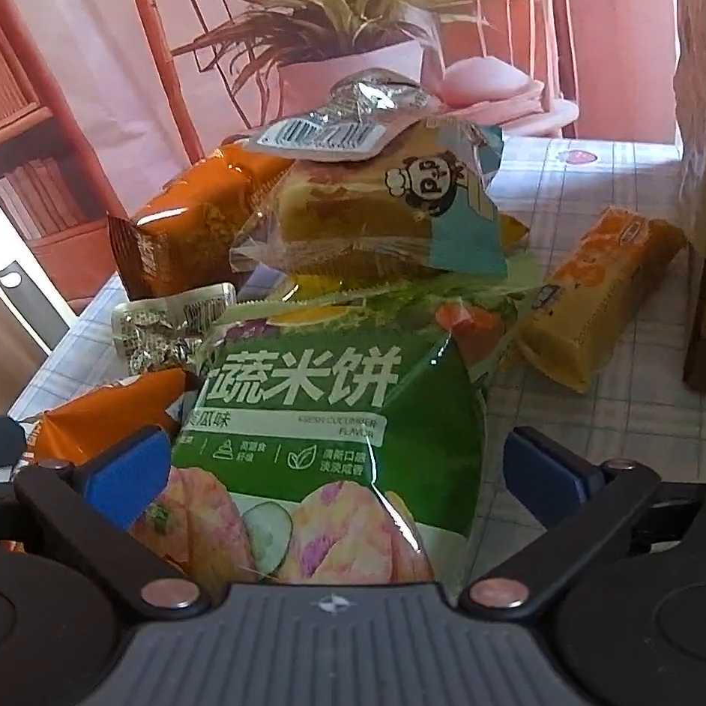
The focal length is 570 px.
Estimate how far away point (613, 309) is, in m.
0.24
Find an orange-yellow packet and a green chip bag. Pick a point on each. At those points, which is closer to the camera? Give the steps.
Orange-yellow packet: at (599, 288), depth ≈ 23.9 cm
Green chip bag: at (328, 450), depth ≈ 15.3 cm
Compare the depths: 15.3 < 23.9
Closer to the camera: green chip bag
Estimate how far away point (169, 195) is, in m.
0.27
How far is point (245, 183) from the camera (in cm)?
28.6
